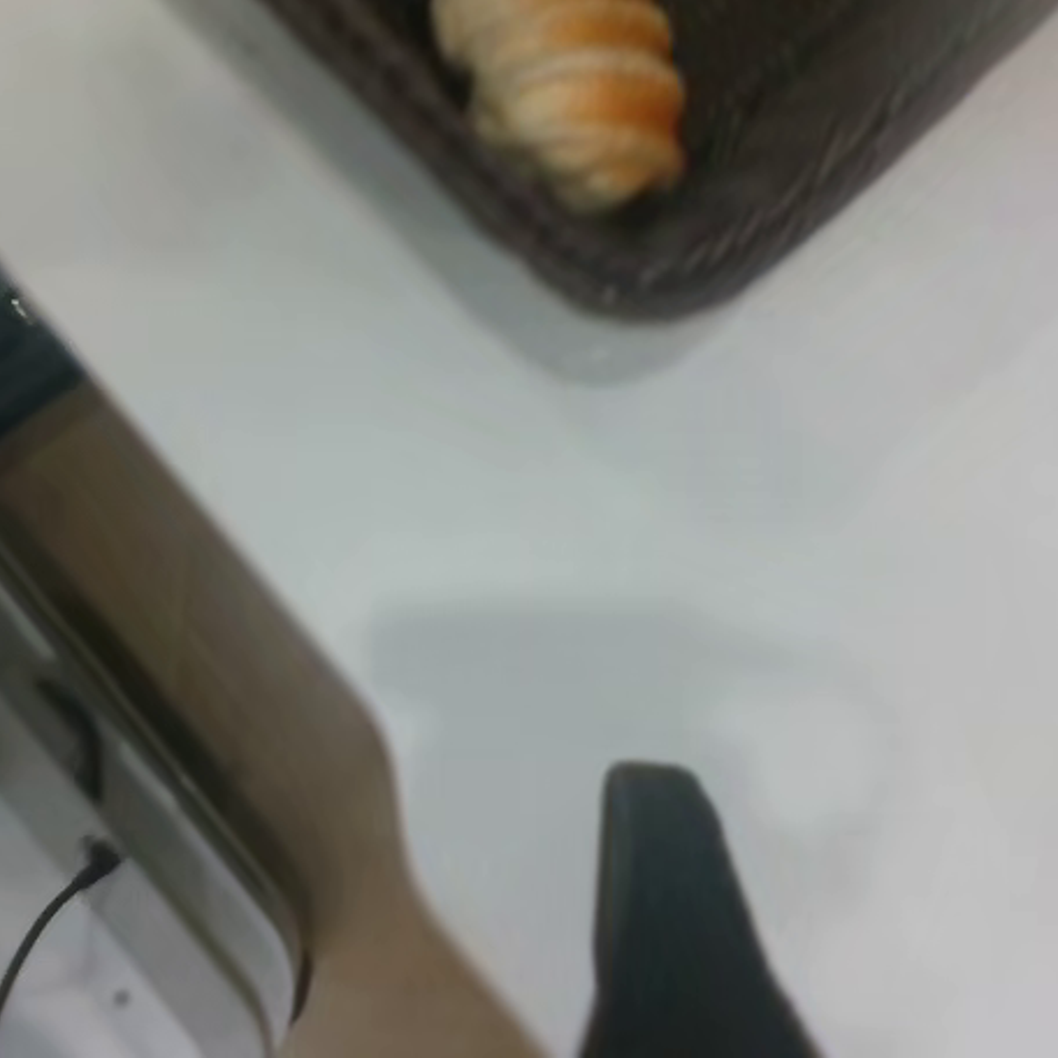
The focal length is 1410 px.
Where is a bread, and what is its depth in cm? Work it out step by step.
Location: (558, 52)
Opposite edges: (472, 91), (664, 14)
Apparent size = sqrt((664 - 472)^2 + (91 - 14)^2) = 207 px
Physical size: about 5.6 cm
Depth = focal length * physical size / apparent size = 1410 * 5.6 / 207 = 38.1 cm
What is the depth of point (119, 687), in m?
1.298
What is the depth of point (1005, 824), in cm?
41.1
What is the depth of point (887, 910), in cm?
41.1
